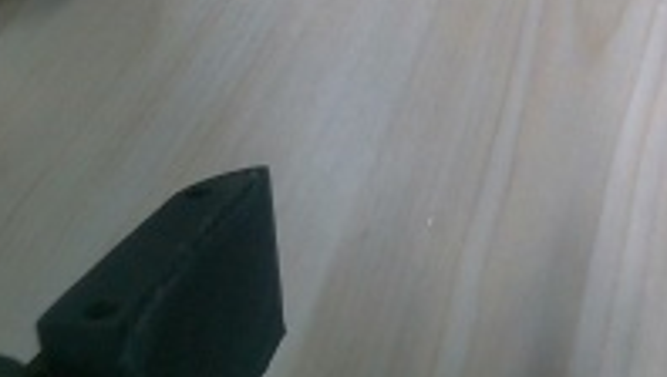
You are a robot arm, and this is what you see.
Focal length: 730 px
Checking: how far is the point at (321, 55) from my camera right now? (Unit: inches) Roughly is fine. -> 6 inches
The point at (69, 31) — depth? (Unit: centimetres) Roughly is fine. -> 17 centimetres
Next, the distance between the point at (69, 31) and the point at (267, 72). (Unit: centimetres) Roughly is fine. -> 4 centimetres
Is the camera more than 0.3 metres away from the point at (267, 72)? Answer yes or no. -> No
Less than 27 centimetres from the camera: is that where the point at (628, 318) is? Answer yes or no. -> Yes
